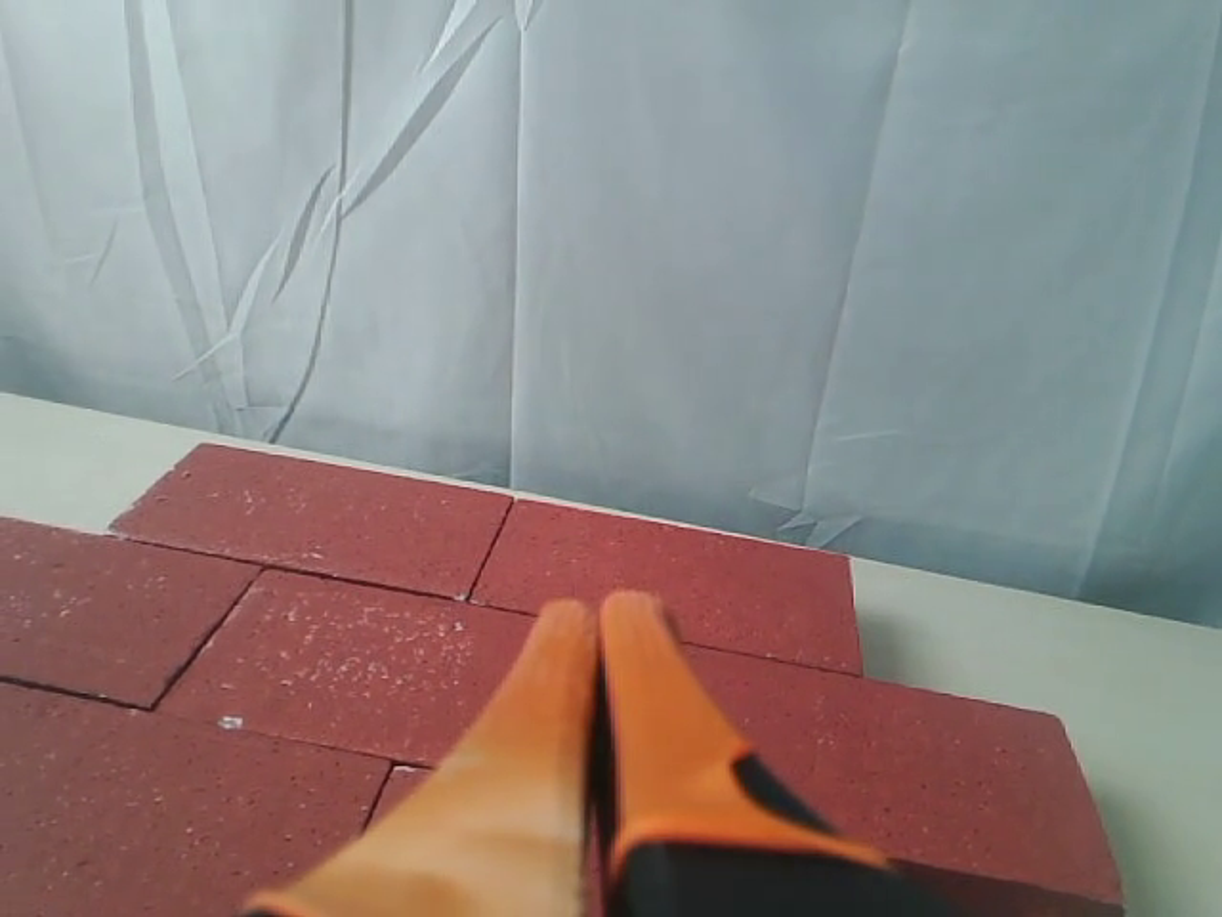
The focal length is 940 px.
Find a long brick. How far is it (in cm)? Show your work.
Location: (753, 597)
Edges: (495, 548), (853, 615)
Apparent size = sqrt((853 - 495)^2 + (615 - 548)^2) = 364 px
Physical size ≈ 23.3 cm
Depth = focal length * physical size / apparent size = 940 * 23.3 / 364 = 60.2 cm
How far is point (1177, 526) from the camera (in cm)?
69.1
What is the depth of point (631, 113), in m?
0.649
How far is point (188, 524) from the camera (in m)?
0.606
